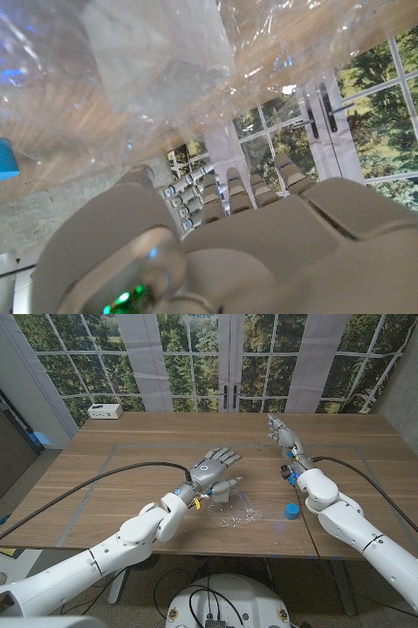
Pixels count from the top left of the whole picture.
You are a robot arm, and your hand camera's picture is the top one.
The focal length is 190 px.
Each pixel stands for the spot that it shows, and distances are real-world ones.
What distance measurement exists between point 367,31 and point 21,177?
66.8 cm

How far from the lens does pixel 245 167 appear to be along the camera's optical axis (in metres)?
0.709

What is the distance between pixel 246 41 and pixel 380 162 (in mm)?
473

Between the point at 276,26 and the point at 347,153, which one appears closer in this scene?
the point at 276,26

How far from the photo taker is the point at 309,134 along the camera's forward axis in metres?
0.550

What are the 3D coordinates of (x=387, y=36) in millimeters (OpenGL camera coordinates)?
(356, 221, -382)

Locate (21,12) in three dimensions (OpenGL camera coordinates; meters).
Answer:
(-0.089, 0.063, -0.096)

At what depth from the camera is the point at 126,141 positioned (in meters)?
0.433

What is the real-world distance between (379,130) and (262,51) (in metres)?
0.404

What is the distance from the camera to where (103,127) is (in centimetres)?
29.6

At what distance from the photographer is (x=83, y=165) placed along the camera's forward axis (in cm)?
51.4

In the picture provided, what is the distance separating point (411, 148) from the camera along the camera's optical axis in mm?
421

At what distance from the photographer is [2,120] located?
0.177 m

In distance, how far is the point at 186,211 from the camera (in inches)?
13.79

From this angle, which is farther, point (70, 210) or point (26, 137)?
point (70, 210)

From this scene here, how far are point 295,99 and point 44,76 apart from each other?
565mm

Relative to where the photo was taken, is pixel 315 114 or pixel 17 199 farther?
pixel 17 199
